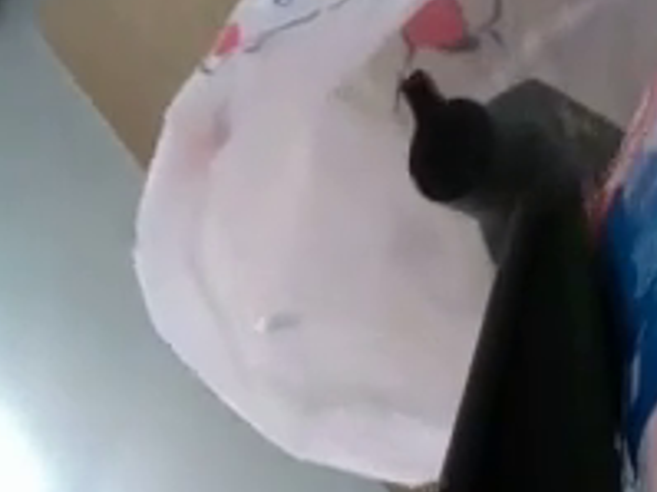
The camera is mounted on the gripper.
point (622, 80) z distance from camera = 420 mm.
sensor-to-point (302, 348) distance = 408 mm.
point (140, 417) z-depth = 1769 mm.
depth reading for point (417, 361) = 409 mm.
